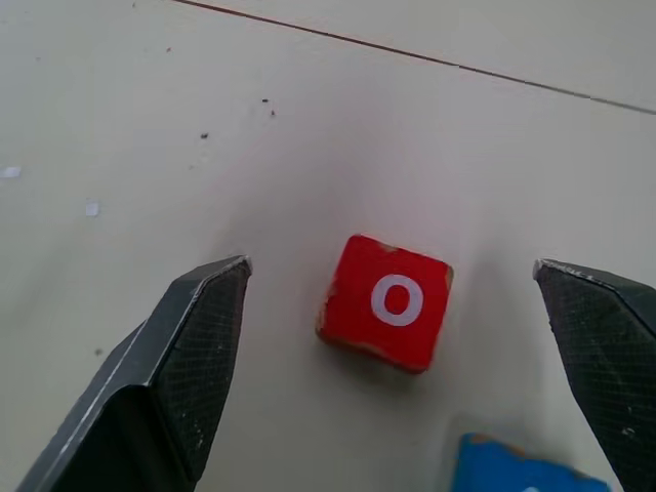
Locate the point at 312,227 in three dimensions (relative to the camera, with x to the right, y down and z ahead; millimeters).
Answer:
(-3, -5, 120)

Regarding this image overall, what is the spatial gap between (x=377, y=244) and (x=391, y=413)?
43mm

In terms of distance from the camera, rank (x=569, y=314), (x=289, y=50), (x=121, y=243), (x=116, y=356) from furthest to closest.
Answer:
(x=289, y=50) > (x=121, y=243) > (x=569, y=314) > (x=116, y=356)

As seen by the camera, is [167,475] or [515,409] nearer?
[167,475]

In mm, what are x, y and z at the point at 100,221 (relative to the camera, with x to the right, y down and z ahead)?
(-66, -7, 120)

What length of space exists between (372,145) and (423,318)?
0.205 feet

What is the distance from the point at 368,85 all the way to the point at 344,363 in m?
0.099

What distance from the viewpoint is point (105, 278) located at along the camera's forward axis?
113mm

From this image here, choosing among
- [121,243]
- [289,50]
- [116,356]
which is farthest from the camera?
[289,50]

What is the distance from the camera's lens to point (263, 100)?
5.61 inches

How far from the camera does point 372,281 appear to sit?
106 mm

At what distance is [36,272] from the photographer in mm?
113

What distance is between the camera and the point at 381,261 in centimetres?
10.8

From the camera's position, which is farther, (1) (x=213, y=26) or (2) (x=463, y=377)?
(1) (x=213, y=26)

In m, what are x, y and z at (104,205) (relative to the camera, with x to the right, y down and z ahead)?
(-0.066, -0.012, 0.122)

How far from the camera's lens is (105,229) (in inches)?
4.68

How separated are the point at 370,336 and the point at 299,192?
1.98 inches

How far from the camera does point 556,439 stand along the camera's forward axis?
3.81 inches

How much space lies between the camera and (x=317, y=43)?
155 millimetres

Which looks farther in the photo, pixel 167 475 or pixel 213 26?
pixel 213 26

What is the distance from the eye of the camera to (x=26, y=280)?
11.2cm
